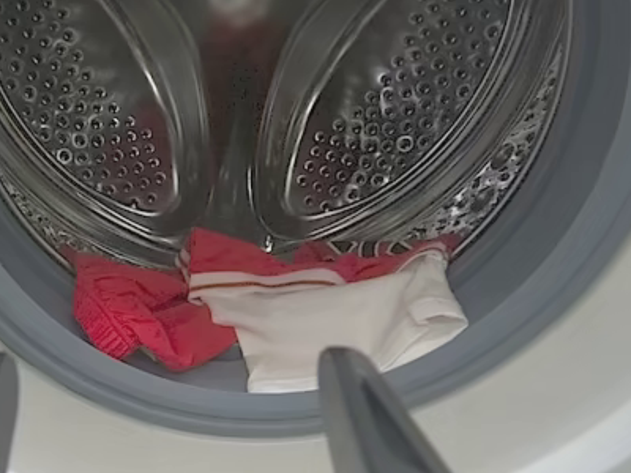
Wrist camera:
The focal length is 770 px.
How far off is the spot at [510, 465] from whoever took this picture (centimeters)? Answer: 38.6
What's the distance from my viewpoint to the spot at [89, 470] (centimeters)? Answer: 37.1
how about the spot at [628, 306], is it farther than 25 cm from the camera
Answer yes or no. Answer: Yes.
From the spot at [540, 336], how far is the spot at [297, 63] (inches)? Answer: 12.6
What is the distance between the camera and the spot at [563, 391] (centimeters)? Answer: 37.2
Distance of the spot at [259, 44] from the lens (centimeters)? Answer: 59.6
